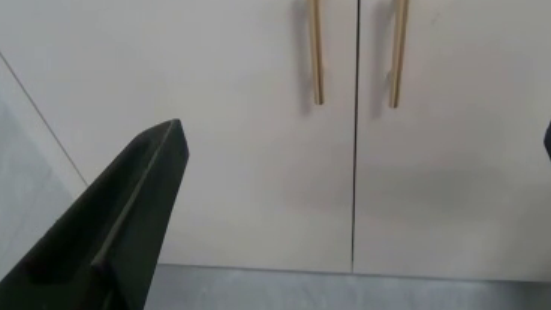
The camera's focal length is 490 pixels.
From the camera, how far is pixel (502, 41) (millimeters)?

Pixel (502, 41) sits about 474 mm away.

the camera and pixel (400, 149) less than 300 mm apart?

no

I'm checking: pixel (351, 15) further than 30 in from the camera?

no

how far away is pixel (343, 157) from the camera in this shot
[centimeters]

Around 65.8 cm.

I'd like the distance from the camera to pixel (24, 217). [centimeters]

70.9 cm from the camera.

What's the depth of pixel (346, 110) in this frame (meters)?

Depth: 0.586 m.

